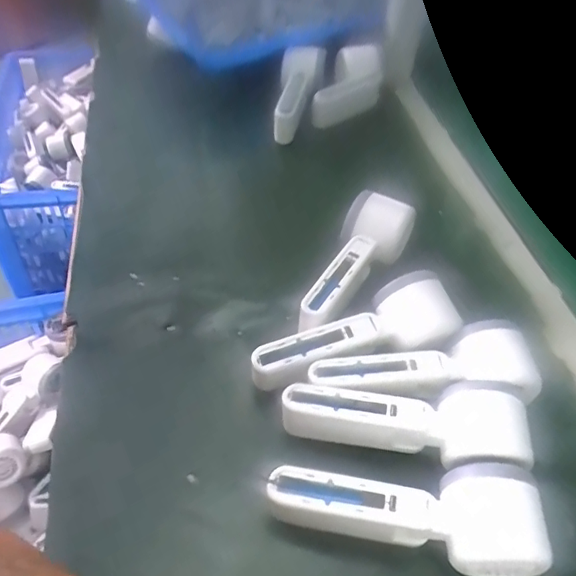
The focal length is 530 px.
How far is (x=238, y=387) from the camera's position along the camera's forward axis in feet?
1.354

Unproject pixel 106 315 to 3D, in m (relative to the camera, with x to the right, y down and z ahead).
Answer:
(-0.152, 0.023, 0.443)

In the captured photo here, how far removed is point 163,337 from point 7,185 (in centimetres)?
76.6

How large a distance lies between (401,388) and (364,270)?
0.120m

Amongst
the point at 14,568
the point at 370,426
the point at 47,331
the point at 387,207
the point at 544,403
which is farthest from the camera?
the point at 47,331

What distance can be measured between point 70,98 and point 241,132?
614mm

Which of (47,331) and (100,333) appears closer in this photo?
(100,333)

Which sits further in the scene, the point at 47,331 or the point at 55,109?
the point at 55,109

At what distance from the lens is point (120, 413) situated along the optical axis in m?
0.392

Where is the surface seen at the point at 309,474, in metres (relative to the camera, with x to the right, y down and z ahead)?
(0.014, 0.116, 0.328)

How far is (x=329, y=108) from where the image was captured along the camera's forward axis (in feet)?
2.077

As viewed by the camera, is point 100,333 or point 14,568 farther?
point 100,333

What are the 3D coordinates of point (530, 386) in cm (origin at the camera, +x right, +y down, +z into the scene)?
(17.2, 6.9, 37.4)

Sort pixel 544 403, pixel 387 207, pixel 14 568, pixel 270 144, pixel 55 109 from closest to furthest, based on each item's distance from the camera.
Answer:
pixel 14 568
pixel 544 403
pixel 387 207
pixel 270 144
pixel 55 109

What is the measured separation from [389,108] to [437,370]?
15.40 inches

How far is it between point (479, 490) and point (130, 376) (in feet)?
0.850

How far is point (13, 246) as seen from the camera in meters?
1.023

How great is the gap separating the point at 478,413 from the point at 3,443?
23.40 inches

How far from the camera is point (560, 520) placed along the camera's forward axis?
1.130 ft

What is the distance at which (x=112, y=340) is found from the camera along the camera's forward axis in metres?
0.424

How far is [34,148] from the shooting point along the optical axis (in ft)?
3.562

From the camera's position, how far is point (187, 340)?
430 mm

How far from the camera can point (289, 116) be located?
607 millimetres
